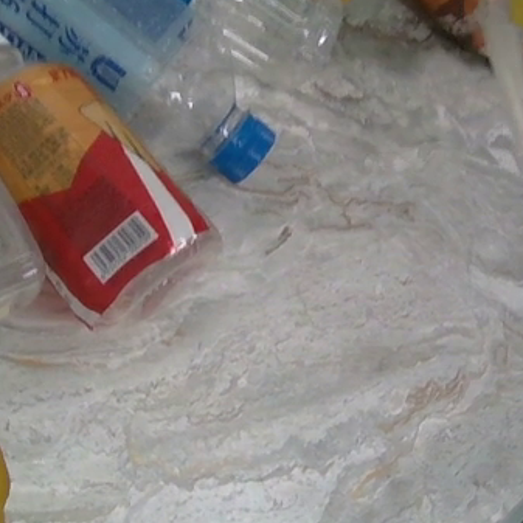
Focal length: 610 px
After turning the printed photo 360 degrees, which side of the red-labelled bottle at (83, 194) is the loose blue cap at (242, 146) on, right or left?
Answer:
Right
If a divider were set up midway between the loose blue cap at (242, 146) and the red-labelled bottle at (83, 194), which compartment would the loose blue cap at (242, 146) end up in, from the camera's view: left or right?
Answer:
Right
